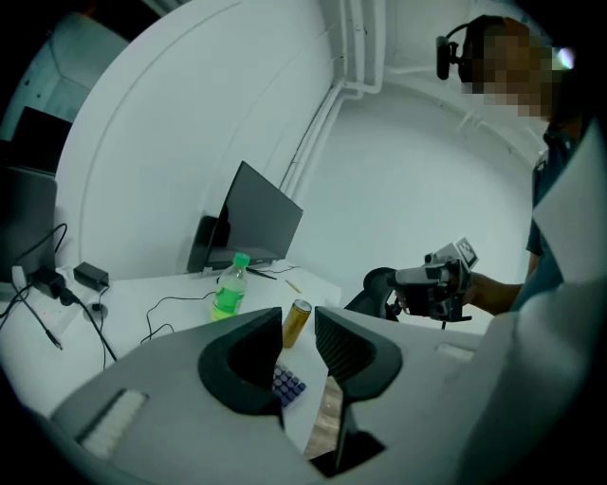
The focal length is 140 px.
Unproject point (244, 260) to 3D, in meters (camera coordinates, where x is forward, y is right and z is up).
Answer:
(0.264, -0.113, -0.037)

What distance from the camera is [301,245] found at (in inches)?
52.83

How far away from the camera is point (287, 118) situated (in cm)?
76.3

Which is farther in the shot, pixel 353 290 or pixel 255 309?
pixel 353 290

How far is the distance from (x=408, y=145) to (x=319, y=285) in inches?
64.58

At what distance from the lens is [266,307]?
0.534m

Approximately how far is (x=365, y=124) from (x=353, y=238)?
1253mm

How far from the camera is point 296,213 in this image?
0.877m

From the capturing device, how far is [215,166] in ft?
1.668

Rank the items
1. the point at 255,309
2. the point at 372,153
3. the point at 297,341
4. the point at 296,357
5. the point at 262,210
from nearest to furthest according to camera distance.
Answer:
the point at 296,357
the point at 297,341
the point at 255,309
the point at 262,210
the point at 372,153

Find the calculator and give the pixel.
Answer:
[287, 385]

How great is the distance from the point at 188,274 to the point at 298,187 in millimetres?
1041

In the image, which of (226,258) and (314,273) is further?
(314,273)

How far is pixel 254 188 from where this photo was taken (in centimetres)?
48.6

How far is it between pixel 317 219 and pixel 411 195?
0.917 m

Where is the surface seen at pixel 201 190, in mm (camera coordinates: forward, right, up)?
(496, -412, 205)

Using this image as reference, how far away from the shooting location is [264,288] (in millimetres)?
679

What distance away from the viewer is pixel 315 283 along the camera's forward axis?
42.65 inches
